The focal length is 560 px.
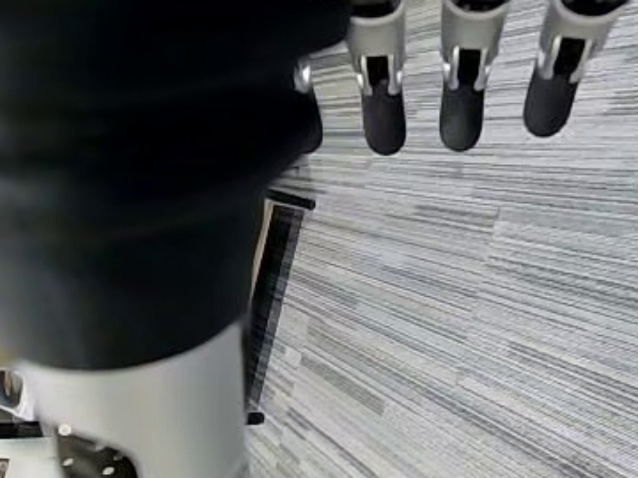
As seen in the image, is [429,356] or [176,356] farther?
[429,356]

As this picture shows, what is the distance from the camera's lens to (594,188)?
0.718 meters

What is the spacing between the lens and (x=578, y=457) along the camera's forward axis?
661 millimetres

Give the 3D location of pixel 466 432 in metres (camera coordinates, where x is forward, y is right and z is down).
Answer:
(0.806, 0.221, 0.289)

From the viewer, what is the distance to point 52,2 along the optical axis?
44mm

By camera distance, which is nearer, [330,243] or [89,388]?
[89,388]

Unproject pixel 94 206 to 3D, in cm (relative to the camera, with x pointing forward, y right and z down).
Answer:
(5.1, -2.0, -0.3)

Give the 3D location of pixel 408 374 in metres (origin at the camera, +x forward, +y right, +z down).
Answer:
(0.922, 0.153, 0.229)

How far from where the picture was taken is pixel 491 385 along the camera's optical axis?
0.786m

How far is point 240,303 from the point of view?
0.068 m

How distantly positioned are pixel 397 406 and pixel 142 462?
0.911m

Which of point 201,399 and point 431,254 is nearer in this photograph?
point 201,399

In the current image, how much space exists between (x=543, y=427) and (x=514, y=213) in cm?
30.6

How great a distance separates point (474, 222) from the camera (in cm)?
87.2

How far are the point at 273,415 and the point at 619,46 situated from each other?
0.952m

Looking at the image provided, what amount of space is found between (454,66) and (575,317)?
64.4 centimetres

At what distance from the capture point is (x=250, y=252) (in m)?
0.069

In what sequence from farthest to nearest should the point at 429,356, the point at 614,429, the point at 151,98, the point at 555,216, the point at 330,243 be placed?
the point at 330,243 → the point at 429,356 → the point at 555,216 → the point at 614,429 → the point at 151,98

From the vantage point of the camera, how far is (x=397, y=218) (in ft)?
3.343

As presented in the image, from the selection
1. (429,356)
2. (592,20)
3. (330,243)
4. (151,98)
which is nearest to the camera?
(151,98)

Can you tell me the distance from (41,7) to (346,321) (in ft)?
3.459

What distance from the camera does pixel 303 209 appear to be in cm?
128.0

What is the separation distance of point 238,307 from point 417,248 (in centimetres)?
91.5
